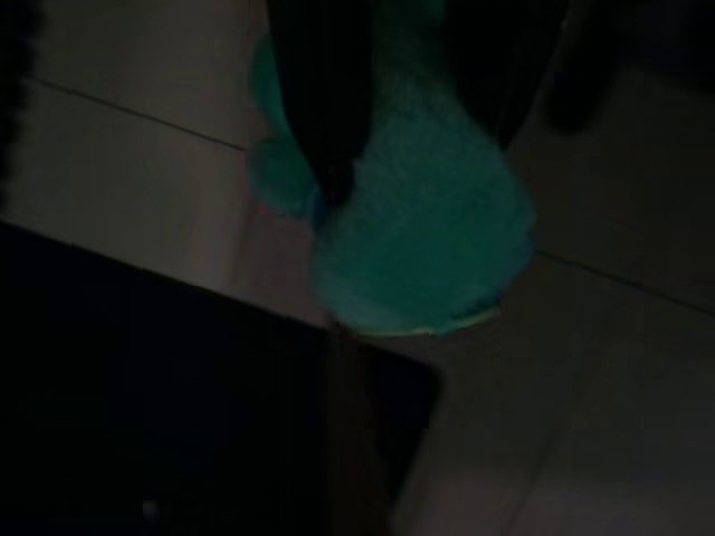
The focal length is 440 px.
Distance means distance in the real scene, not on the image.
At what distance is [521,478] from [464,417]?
0.529ft

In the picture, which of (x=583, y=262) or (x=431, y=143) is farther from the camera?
(x=583, y=262)

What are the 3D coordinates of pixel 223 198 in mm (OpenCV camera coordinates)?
(-208, -116, 674)

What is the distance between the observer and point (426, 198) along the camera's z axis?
0.246ft

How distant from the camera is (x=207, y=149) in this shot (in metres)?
0.658

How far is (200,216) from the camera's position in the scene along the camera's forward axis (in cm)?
68.2

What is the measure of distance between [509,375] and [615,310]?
194 millimetres

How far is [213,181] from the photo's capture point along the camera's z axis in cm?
66.9

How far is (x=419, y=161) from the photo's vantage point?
0.074 m

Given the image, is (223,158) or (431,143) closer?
(431,143)

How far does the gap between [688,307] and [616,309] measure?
10.9 centimetres

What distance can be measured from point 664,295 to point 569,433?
0.909ft

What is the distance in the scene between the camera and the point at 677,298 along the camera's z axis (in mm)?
690

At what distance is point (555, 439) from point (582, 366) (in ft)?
0.464

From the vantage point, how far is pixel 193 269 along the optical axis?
70.4 cm

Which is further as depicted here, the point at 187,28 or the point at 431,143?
the point at 187,28

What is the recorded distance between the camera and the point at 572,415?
752 millimetres

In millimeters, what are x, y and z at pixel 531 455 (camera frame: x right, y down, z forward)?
(299, 317, 777)

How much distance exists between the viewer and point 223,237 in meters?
0.689

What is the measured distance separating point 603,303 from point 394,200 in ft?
2.404

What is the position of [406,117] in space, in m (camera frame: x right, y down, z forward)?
(0.008, -0.026, 0.074)
